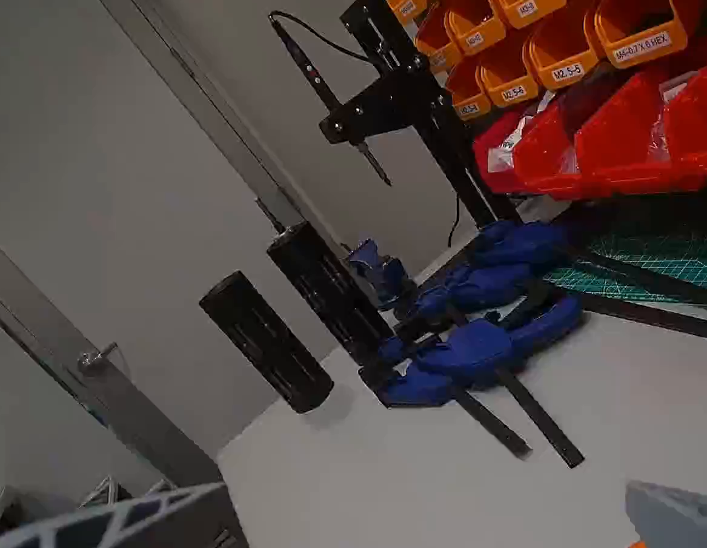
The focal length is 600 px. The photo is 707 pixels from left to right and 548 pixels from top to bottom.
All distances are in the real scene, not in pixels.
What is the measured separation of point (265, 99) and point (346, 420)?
1558 mm

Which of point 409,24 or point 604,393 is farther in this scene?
point 409,24

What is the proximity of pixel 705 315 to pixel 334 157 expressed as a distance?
155.8cm

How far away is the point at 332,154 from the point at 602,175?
4.804ft

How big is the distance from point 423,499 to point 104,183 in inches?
81.24

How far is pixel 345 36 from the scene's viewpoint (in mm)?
1344

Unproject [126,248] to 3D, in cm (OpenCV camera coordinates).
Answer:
(-84.5, -10.0, 224.9)

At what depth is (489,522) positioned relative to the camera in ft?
1.332

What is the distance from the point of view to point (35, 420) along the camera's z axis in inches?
85.85

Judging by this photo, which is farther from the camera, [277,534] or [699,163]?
[277,534]

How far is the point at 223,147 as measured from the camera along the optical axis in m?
2.350

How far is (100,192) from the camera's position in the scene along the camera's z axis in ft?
7.268

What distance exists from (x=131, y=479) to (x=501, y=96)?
2162mm

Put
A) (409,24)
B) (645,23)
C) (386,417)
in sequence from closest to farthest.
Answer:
(645,23) < (386,417) < (409,24)

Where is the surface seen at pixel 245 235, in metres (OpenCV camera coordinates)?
(-0.434, -0.158, 2.387)

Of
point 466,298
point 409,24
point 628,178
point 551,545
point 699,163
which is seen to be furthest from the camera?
point 409,24

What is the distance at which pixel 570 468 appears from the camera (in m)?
0.396

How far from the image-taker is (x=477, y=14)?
0.701m

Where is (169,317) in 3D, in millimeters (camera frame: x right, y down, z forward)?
(-709, 160, 2303)

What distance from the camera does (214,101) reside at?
2.336m

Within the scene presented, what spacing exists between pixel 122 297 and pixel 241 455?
5.277 feet

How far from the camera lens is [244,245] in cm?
238.9
